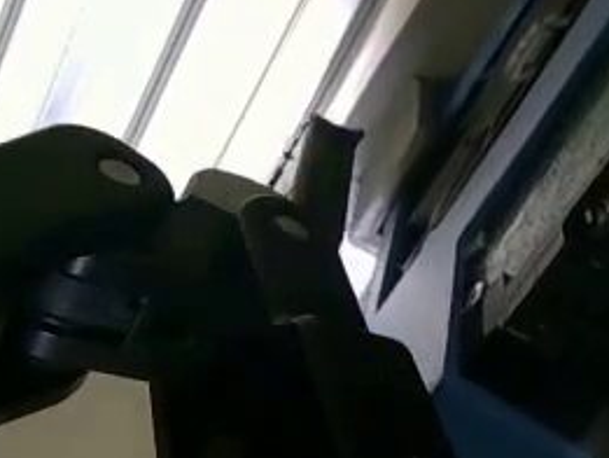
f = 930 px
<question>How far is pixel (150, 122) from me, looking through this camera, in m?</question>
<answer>~0.266 m</answer>
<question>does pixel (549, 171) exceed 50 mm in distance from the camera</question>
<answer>Yep</answer>
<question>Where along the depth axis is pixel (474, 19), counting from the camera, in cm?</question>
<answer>~23.6 cm</answer>
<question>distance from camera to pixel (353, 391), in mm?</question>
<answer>~89 mm</answer>
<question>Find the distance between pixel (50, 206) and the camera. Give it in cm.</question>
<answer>~9.9 cm</answer>
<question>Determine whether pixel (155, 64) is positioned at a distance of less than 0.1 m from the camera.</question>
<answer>Nope</answer>
